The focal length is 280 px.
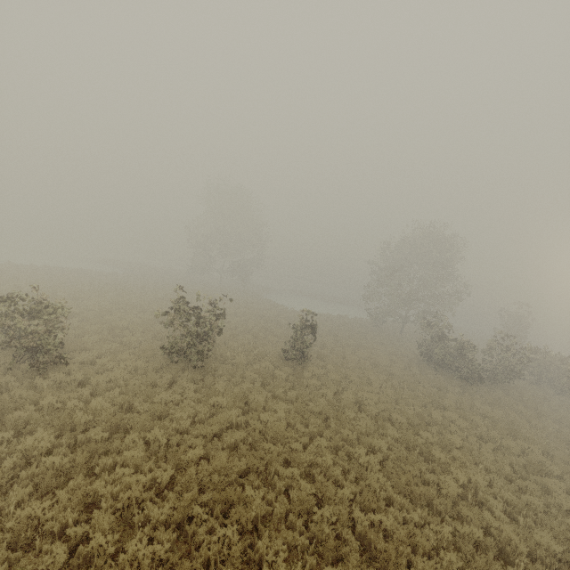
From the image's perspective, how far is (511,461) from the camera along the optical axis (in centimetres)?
1139

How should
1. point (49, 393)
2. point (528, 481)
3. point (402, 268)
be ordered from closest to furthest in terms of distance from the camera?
point (49, 393) < point (528, 481) < point (402, 268)

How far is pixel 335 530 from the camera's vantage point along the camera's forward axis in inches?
272

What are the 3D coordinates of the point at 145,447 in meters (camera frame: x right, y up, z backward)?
(-3.86, -4.51, -7.90)

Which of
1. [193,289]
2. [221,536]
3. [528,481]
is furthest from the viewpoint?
[193,289]

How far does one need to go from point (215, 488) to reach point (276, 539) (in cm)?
188

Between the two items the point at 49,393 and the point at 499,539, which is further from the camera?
the point at 49,393

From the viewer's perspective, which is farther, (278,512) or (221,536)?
(278,512)

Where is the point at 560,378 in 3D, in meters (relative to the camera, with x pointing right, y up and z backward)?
(22.32, -7.61, -23.08)

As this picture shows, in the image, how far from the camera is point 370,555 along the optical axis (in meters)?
6.54

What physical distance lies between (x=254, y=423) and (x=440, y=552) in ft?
19.4

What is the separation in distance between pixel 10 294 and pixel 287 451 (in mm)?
11616

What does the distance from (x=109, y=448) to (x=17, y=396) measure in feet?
11.5

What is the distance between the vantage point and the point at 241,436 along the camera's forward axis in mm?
9328

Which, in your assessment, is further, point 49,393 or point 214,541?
point 49,393

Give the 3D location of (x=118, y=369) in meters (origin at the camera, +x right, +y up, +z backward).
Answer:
(-7.05, -3.55, -12.03)

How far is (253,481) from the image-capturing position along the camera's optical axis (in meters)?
7.68

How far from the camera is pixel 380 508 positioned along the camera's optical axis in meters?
7.61

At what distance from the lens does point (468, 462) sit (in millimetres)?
10500

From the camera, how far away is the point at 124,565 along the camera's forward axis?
5051 millimetres

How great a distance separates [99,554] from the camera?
5.42m
